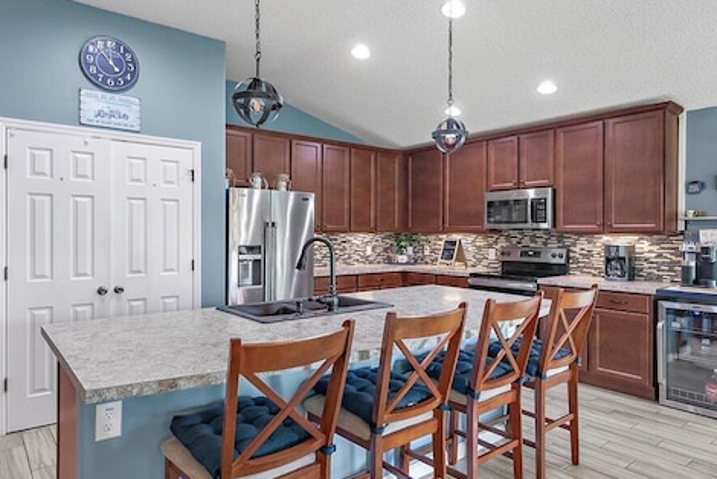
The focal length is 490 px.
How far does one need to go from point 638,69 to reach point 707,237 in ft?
4.98

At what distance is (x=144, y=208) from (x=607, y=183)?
403cm

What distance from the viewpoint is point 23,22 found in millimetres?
3150

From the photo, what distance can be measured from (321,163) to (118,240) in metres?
2.56

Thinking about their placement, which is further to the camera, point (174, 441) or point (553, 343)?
point (553, 343)

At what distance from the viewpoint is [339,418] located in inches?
76.5

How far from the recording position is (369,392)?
2.00 meters

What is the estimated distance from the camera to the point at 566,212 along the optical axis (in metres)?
4.80

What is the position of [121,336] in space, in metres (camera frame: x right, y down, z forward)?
(-0.99, 0.40, 2.00)

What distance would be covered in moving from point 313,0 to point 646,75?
8.93ft

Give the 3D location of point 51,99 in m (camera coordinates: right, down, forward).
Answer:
(-2.11, -0.96, 3.25)

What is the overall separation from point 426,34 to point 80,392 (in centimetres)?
352

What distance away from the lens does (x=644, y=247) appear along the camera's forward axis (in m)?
4.61

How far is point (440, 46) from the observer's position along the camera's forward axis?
13.3 feet

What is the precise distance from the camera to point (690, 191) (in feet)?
14.4

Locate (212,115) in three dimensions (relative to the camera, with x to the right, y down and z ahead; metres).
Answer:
(-1.21, -1.03, 3.97)

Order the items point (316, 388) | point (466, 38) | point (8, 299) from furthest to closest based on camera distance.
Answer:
point (466, 38), point (8, 299), point (316, 388)

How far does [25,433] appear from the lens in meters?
3.18

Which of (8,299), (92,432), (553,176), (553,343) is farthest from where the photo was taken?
(553,176)

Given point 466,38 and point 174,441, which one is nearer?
point 174,441

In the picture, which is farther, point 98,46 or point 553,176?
point 553,176

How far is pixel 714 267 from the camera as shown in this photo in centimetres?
397

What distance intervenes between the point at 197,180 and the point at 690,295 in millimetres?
3962
